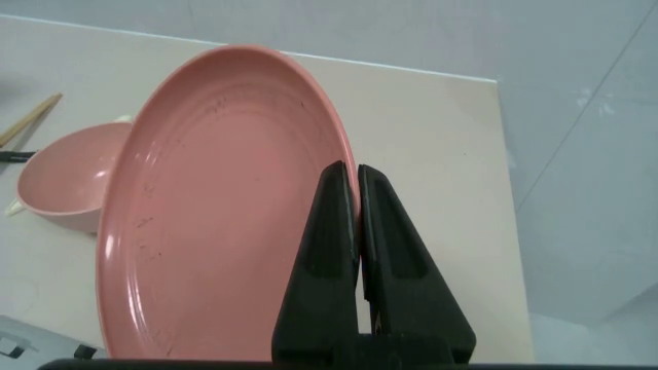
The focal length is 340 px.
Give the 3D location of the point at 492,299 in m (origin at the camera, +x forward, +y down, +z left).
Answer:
(0.356, 0.125, -0.176)

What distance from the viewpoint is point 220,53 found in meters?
0.159

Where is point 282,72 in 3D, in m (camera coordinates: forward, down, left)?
(0.147, -0.048, 0.020)

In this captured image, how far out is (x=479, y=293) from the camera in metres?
0.360

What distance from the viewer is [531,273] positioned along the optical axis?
0.988 metres

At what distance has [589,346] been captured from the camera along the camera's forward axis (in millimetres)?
1082

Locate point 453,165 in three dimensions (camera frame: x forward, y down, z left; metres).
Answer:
(0.507, -0.025, -0.191)

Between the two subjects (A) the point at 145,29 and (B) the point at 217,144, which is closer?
(B) the point at 217,144

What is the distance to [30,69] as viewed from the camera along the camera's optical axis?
69.3 centimetres

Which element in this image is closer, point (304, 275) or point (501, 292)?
point (304, 275)

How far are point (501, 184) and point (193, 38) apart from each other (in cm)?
66.3

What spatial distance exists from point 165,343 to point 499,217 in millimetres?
409

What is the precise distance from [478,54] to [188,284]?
606 mm

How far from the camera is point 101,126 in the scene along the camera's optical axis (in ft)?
1.316

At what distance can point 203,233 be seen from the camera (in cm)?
17.5

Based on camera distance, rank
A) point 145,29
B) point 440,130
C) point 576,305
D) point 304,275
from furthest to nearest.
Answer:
point 576,305 → point 145,29 → point 440,130 → point 304,275

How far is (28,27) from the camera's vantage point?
0.803 meters

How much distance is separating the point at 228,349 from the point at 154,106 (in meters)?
0.129

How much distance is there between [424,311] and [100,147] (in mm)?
455

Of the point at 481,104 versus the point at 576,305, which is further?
the point at 576,305

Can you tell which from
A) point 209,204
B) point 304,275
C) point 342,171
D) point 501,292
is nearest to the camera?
point 304,275

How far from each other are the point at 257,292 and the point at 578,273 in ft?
3.647

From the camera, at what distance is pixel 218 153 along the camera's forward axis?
175 mm
